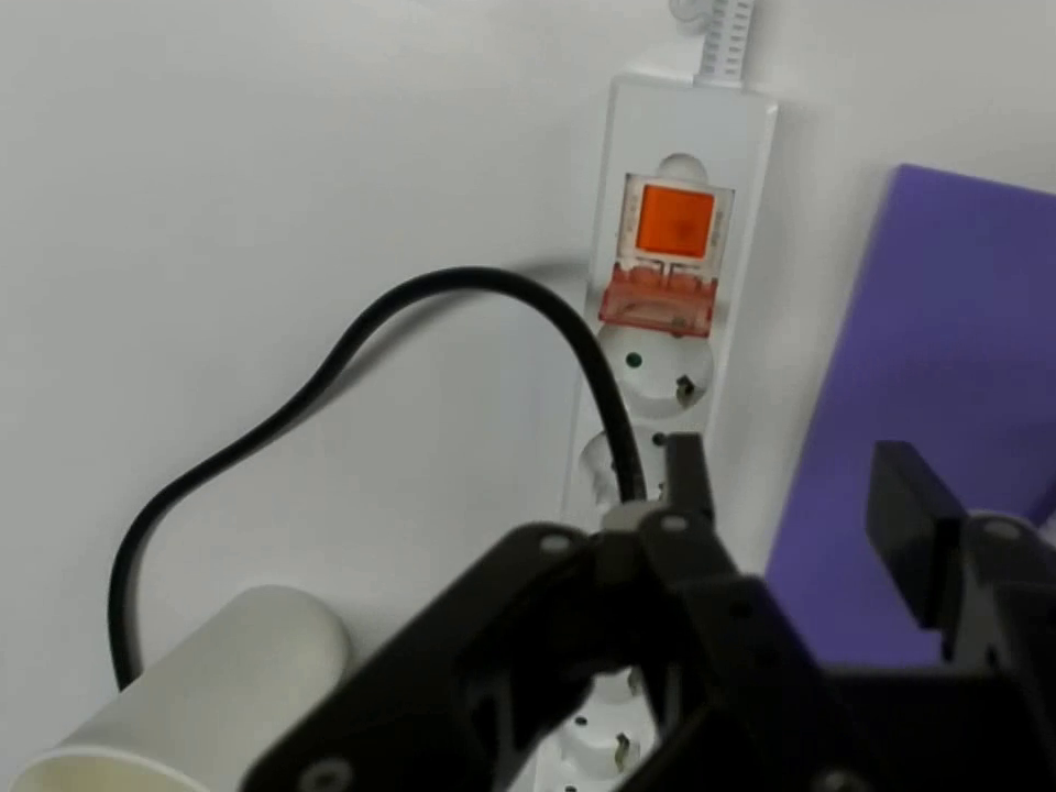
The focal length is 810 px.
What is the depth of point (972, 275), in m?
0.278
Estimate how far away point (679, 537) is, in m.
0.123
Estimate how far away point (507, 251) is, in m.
0.291
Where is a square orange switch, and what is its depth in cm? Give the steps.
Location: (678, 210)
Edge pixels: (640, 217), (709, 227)
Size in pixels = √((709 - 640)² + (227 - 217)²) = 70 px
Real size ≈ 2.1 cm
Distance from the camera = focal length · real size / size in pixels = 810 · 2.1 / 70 = 24.3 cm
